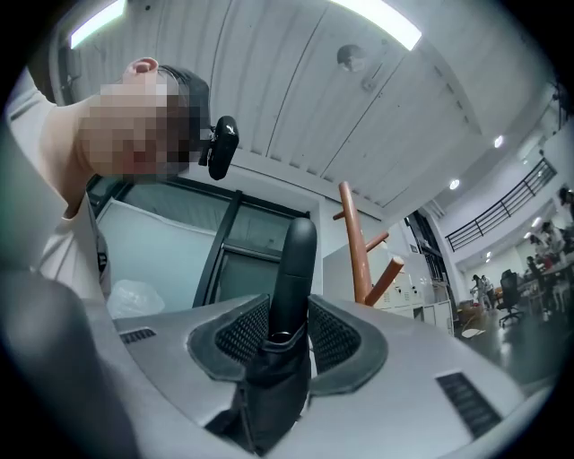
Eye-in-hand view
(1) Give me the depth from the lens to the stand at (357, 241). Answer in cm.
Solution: 26.3 cm
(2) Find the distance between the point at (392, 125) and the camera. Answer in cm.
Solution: 100.0 cm
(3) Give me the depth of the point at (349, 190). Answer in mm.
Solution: 349 mm
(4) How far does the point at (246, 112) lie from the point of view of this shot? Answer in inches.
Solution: 42.9 in
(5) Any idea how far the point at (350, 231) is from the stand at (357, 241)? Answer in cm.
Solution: 2.9 cm
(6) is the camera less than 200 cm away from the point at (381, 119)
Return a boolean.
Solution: true
